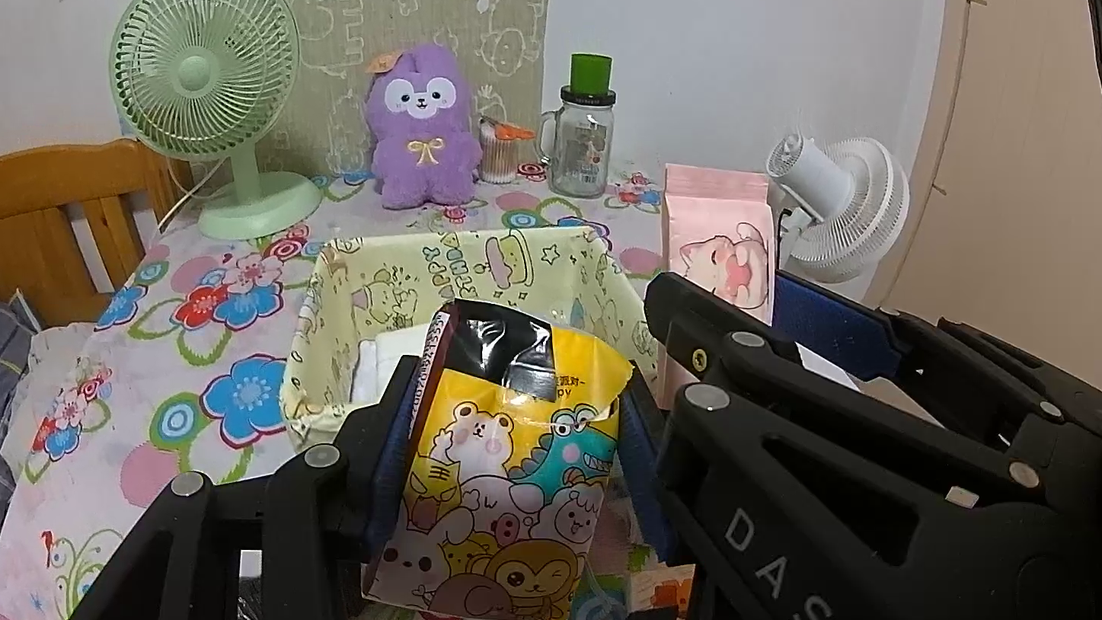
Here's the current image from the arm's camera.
closest to cam between the yellow cartoon-print fabric box at 372,286 and the purple plush toy? the yellow cartoon-print fabric box
Before I do anything, I need to know how wide the purple plush toy is. about 12.6cm
What distance is there between the purple plush toy at 418,107 and the yellow cartoon-print fabric box at 372,286? about 31.2cm
